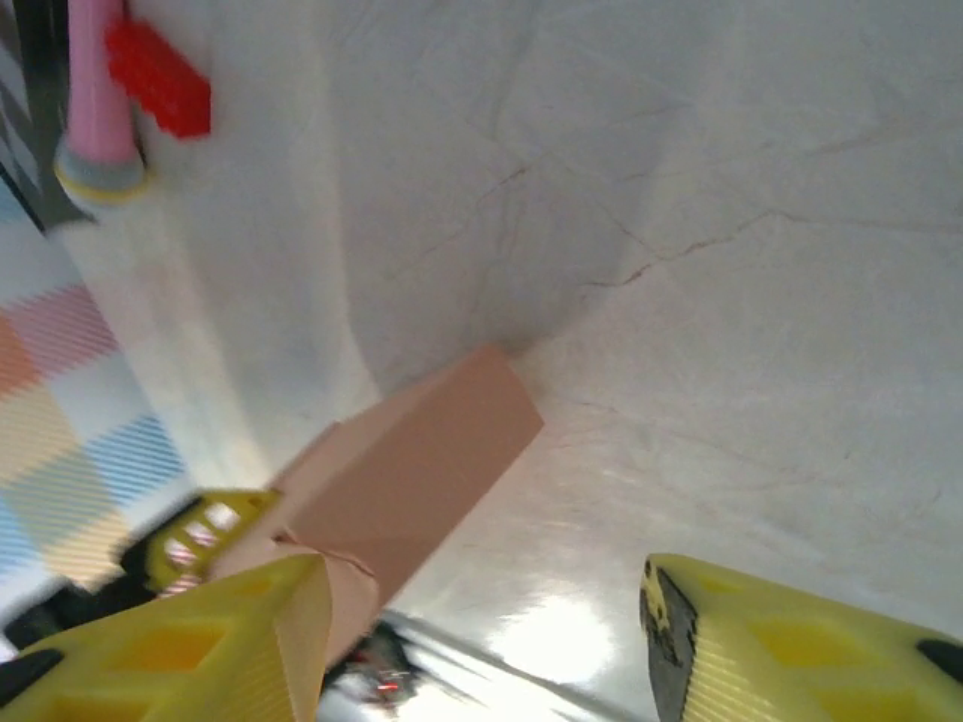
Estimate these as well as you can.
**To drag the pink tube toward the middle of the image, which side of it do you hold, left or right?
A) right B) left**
A) right

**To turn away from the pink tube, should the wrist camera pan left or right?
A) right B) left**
A) right

